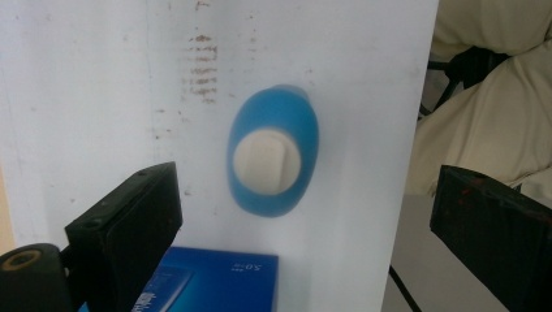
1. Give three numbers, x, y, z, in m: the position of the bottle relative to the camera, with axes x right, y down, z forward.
(-0.001, -0.020, 0.148)
